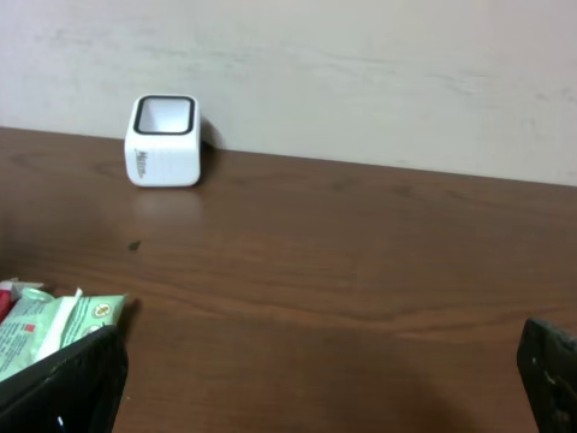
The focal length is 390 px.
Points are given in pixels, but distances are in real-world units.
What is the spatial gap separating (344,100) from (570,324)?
1.289ft

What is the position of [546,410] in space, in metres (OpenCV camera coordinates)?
(0.056, 0.043, 0.081)

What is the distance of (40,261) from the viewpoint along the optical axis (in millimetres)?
376

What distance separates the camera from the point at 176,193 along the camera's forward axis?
49.9cm

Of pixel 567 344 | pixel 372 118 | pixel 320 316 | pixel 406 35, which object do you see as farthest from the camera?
pixel 372 118

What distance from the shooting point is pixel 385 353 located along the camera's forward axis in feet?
0.978

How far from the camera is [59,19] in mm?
562

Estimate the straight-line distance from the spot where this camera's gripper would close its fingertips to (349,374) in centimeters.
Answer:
20.7

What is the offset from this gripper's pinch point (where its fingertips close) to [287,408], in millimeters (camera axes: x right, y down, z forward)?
(-6, 92, 163)

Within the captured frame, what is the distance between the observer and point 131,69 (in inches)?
22.96

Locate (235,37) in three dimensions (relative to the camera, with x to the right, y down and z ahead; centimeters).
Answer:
(-7.2, -24.6, 54.1)

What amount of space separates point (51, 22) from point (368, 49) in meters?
0.446

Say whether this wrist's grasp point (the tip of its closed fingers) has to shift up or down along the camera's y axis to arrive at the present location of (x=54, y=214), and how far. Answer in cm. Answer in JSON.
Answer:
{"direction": "up", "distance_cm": 3.7}

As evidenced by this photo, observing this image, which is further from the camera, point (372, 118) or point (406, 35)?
point (372, 118)

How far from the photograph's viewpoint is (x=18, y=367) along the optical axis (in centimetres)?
25.3

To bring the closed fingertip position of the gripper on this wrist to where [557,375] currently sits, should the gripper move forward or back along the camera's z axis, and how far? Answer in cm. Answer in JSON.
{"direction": "back", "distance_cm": 1.8}

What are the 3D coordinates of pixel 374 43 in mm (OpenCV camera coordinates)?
(117, -234, 520)

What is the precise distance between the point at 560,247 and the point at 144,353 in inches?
17.82

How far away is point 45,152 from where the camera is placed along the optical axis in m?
0.584

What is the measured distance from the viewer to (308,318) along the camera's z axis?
12.91 inches

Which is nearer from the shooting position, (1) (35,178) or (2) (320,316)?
(2) (320,316)

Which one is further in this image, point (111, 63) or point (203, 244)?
point (111, 63)

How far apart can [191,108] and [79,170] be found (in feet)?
0.562

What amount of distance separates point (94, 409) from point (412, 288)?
321 millimetres

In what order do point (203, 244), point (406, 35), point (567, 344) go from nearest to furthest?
point (567, 344)
point (203, 244)
point (406, 35)

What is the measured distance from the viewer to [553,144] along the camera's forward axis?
0.555 metres

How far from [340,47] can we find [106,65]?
343 millimetres
